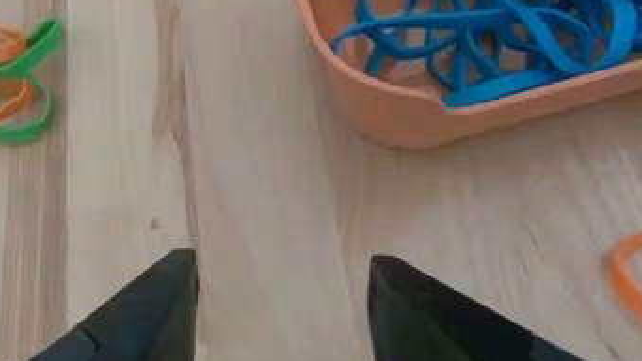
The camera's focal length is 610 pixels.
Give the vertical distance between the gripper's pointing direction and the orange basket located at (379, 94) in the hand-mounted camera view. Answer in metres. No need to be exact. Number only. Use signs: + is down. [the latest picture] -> -0.02
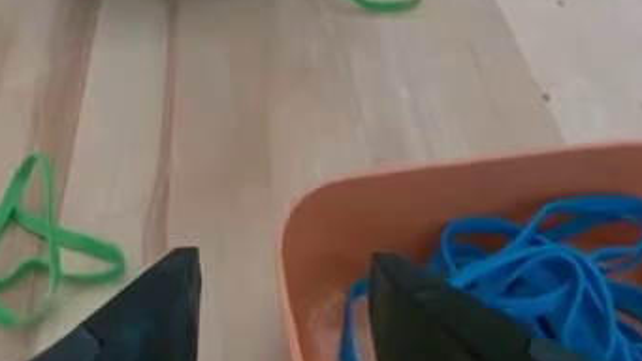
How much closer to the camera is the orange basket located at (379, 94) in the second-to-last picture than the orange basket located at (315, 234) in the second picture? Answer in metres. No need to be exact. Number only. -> 0.05
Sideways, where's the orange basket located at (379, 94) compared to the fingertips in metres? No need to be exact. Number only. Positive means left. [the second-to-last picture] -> -0.03
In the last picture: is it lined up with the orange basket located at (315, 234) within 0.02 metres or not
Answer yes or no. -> No.
